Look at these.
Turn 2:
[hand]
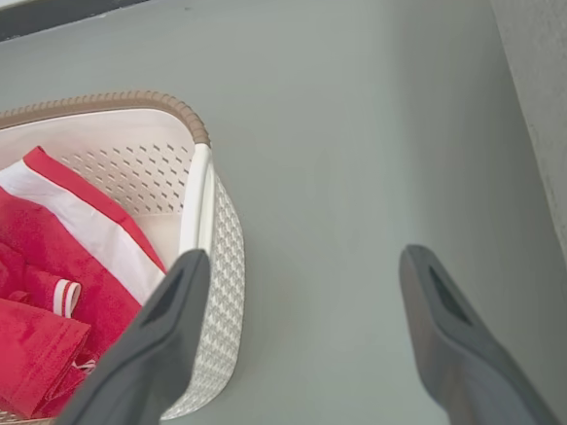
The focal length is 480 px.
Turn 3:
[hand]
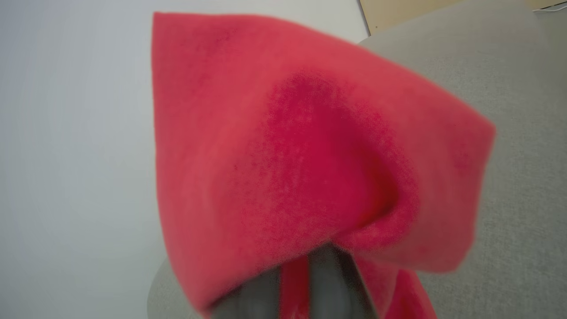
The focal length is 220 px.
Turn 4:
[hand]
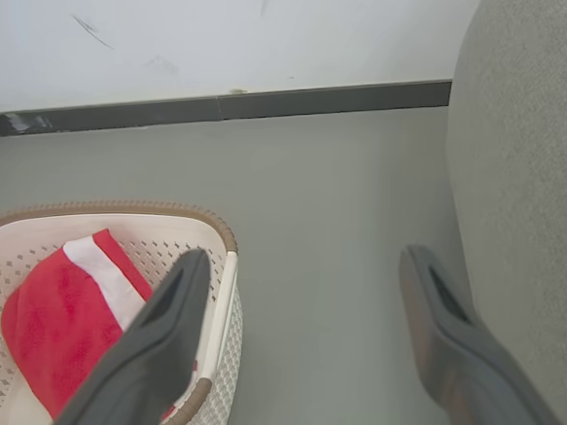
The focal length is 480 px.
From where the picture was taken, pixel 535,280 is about 25.9 cm away.
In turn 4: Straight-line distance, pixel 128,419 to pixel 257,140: 70.8 cm.
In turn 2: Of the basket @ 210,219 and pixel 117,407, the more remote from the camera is the basket @ 210,219.
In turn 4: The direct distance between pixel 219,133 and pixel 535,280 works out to 59.9 cm.
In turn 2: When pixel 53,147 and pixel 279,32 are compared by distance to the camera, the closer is pixel 53,147.
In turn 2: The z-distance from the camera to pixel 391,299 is 39.8 cm.
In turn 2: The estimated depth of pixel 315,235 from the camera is 44.2 cm.
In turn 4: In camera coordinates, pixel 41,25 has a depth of 69.4 cm.
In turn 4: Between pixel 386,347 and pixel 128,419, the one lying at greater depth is pixel 386,347.
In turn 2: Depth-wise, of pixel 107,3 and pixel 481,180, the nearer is pixel 481,180.
